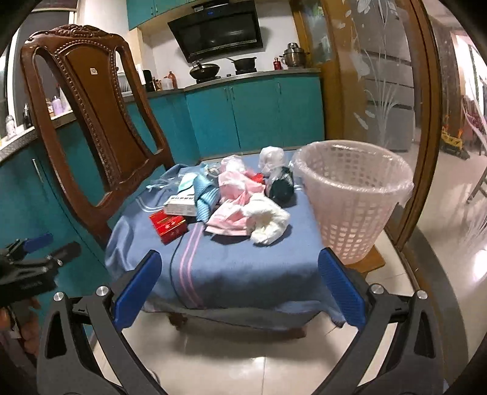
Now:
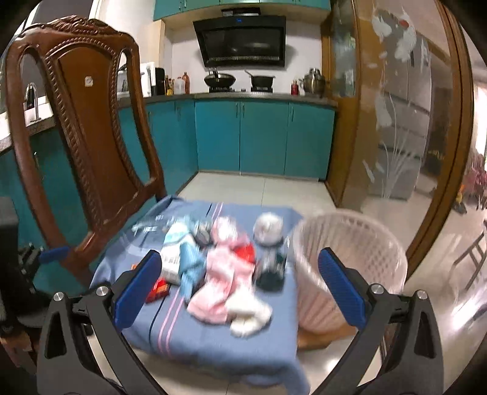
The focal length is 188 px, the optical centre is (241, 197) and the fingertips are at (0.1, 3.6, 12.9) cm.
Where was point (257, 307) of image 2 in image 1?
[273, 205]
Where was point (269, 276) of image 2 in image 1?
[280, 183]
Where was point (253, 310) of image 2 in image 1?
[270, 210]
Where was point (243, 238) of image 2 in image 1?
[250, 171]
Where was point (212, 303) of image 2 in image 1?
[229, 214]
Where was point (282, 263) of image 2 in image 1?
[289, 175]
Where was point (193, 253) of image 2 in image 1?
[205, 180]
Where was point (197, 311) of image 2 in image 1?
[216, 228]
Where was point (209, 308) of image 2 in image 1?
[227, 217]
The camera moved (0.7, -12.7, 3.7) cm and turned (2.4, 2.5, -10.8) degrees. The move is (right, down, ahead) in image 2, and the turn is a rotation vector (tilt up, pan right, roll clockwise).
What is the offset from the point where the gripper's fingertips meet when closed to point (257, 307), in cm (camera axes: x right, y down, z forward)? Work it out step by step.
Same point in image 1: (273, 205)
Lens distortion: too large to triangulate
Depth: about 23.4 cm
Right of the camera: about 2.3 cm
Down from the camera: about 15.8 cm
Offset = (right, down, depth) - fingertips = (2.3, 15.8, 23.4) - (0.1, 3.6, 12.9) = (2.2, 12.2, 10.5) cm
If I closed now, would that point be between the fingertips? no
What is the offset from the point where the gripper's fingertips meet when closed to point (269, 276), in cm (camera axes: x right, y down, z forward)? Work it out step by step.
Same point in image 1: (280, 183)
Lens distortion: too large to triangulate
Depth: about 29.4 cm
Right of the camera: about 4.8 cm
Down from the camera: about 13.3 cm
Offset = (right, down, depth) - fingertips = (4.8, 13.3, 29.4) - (0.1, 3.6, 12.9) = (4.7, 9.7, 16.5) cm
If I closed now, would that point be between the fingertips? no
